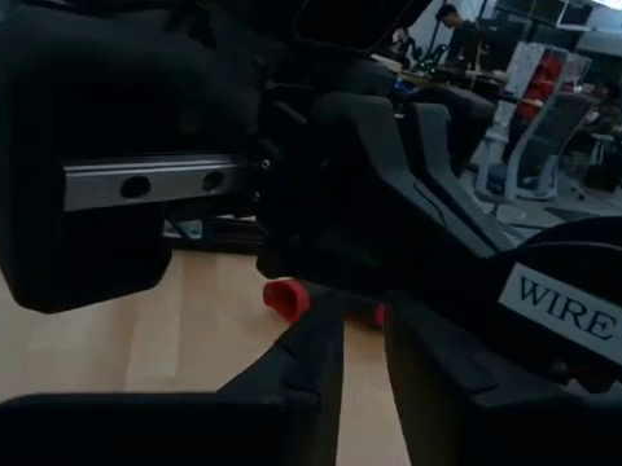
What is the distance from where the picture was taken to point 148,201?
0.322 ft

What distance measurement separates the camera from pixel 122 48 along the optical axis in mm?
80

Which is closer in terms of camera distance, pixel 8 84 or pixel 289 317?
pixel 8 84

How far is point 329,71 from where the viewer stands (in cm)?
13.6

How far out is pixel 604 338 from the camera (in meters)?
0.074

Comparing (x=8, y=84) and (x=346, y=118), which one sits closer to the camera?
(x=8, y=84)

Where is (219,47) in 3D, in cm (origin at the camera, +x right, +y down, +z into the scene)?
(-3.0, -6.0, 13.7)

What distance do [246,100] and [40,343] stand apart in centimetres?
38.1

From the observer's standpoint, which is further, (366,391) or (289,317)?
(289,317)

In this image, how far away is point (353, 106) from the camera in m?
0.106

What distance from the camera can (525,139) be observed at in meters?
2.391

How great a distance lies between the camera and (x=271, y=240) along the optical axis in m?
0.124

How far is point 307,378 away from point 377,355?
1.446 ft

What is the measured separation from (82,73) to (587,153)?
204.05 inches

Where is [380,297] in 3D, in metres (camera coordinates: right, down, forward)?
(0.021, 0.019, 0.124)

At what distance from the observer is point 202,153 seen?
109 mm

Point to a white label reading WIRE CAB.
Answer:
(612, 325)
